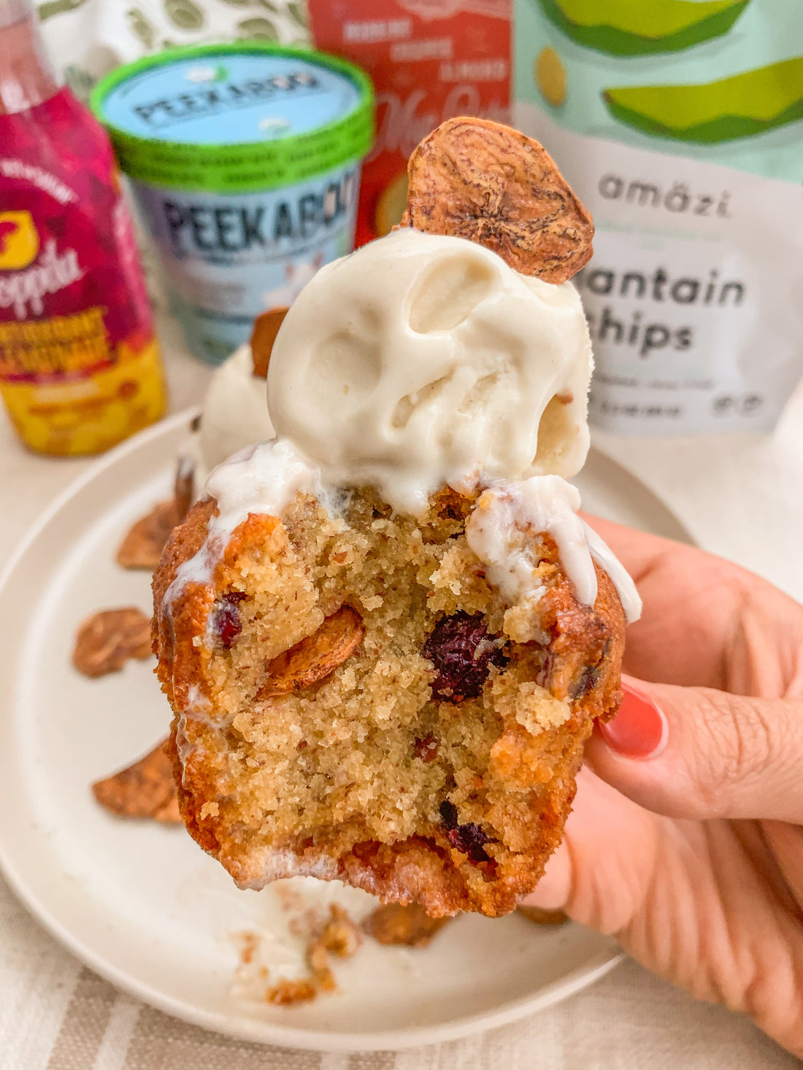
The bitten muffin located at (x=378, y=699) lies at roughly 17.9 cm from the camera.
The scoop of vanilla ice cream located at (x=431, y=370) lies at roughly 17.1 cm from the camera.
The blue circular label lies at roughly 33.6 cm from the camera.
